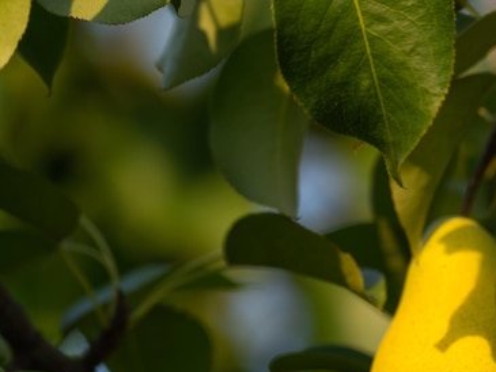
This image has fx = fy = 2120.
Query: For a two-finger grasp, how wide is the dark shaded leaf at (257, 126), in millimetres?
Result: About 38 millimetres.
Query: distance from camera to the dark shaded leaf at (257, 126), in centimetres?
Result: About 83.3 centimetres.
